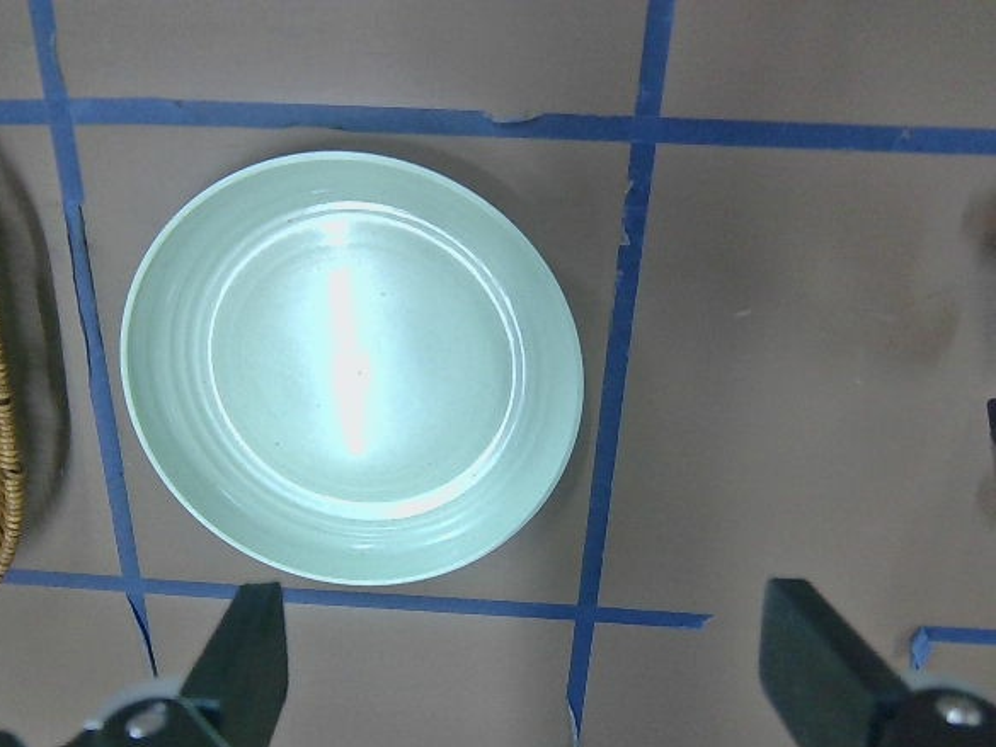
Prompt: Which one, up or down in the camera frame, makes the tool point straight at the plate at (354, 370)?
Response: Up.

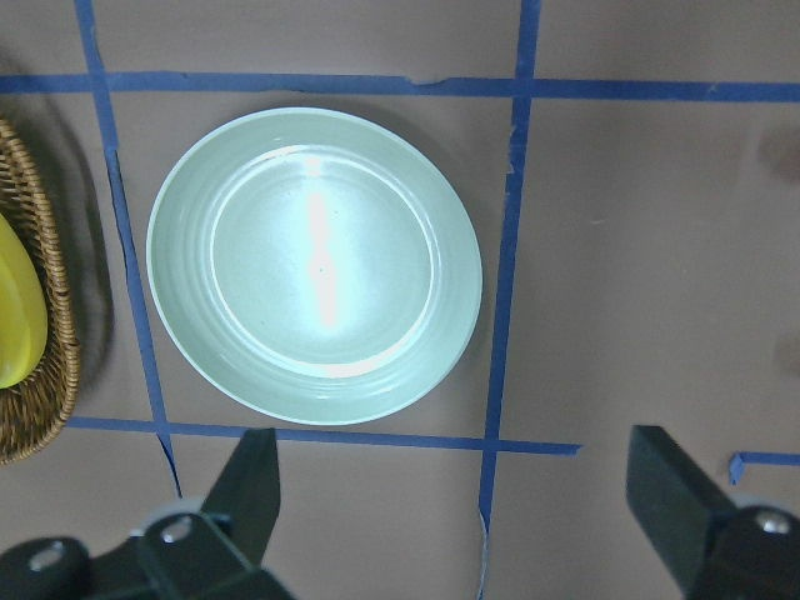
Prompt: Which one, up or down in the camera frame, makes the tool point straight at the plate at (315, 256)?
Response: Up.

